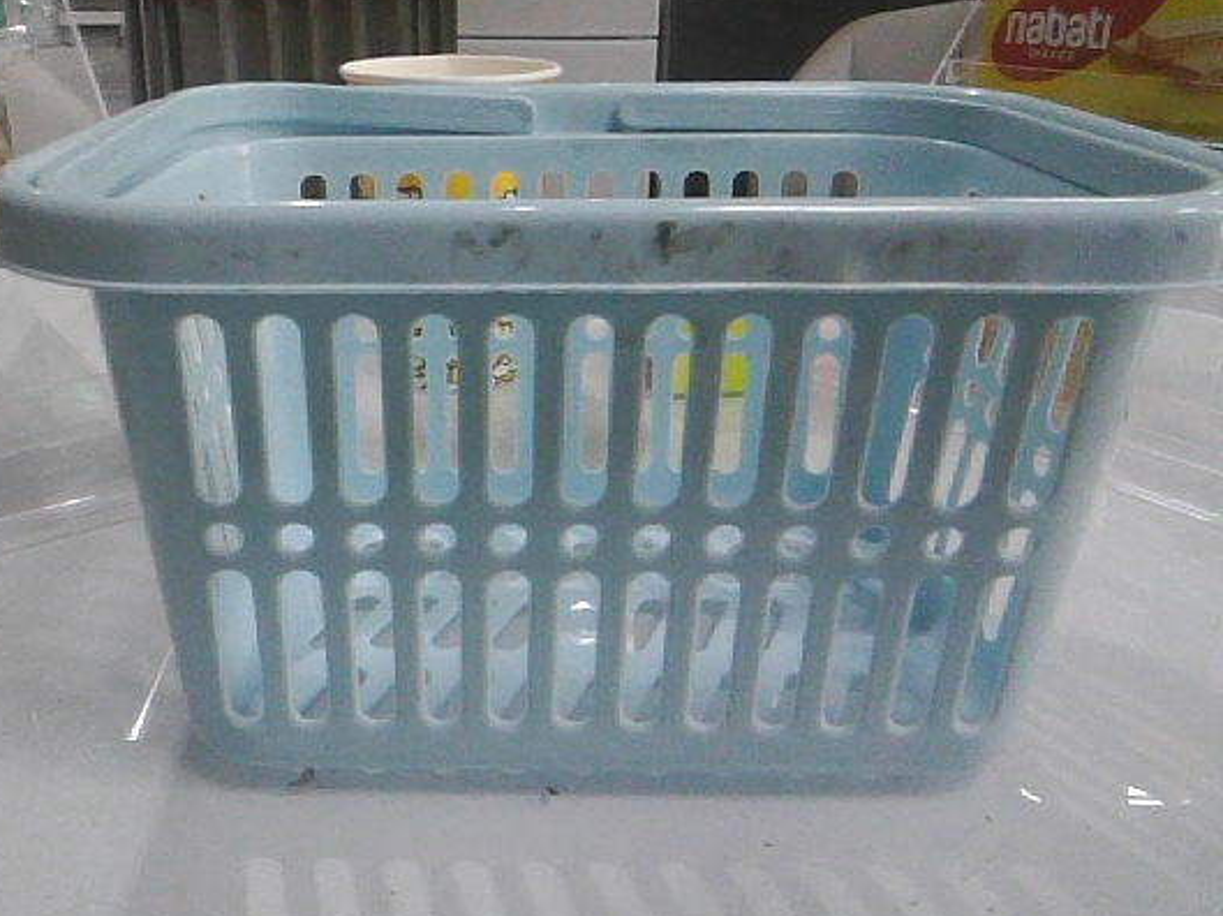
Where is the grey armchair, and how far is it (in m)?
(925, 40), 1.639 m
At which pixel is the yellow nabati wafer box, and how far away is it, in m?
(1122, 26), 0.591 m
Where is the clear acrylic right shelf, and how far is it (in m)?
(969, 45), 0.656 m
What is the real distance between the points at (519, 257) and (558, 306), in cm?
2.8
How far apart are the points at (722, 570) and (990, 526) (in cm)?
7.0
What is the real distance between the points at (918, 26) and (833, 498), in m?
1.583
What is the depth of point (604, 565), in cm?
30.4
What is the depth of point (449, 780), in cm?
35.2
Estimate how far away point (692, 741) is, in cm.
33.2
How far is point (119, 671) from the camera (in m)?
0.404
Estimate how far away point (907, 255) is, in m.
0.247
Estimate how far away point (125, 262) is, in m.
0.250
